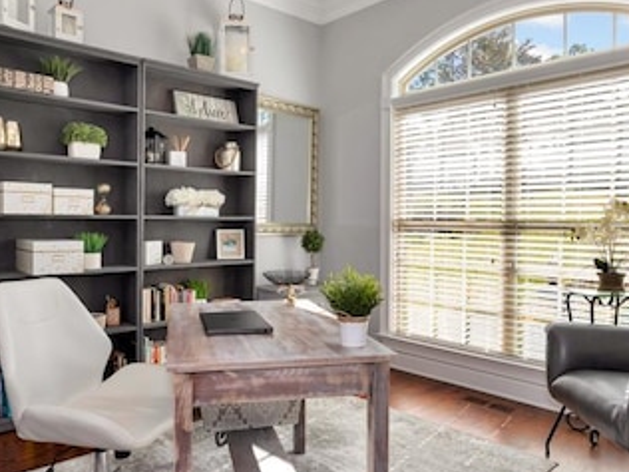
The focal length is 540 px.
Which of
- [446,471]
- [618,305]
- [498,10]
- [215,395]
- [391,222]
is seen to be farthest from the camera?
[391,222]

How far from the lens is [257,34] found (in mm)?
4257

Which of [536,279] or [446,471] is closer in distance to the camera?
[446,471]

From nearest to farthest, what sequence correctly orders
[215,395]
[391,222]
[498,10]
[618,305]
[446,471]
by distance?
[215,395]
[446,471]
[618,305]
[498,10]
[391,222]

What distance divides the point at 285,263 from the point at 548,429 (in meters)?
2.26

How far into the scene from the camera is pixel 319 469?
8.13 feet

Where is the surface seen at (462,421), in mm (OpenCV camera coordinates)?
(849, 1076, 3213)

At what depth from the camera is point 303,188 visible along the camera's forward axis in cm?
460

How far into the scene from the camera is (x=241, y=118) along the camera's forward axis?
4021 millimetres

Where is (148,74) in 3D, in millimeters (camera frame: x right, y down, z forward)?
(-1130, -1086, 3525)

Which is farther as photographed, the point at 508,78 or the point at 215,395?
the point at 508,78

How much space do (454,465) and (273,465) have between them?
0.86 meters

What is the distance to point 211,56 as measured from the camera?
3.77 metres

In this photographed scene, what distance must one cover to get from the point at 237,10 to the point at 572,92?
7.97 ft

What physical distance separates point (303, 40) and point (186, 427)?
3.83m

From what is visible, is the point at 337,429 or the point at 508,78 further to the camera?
the point at 508,78

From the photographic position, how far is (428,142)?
4056 mm

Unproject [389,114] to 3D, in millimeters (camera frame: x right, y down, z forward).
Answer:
(569, -955, 4248)

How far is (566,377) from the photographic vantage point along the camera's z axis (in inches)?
102

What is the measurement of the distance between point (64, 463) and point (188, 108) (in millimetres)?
2330

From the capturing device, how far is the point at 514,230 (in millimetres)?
3640

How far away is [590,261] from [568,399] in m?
1.13

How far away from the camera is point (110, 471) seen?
2390 mm
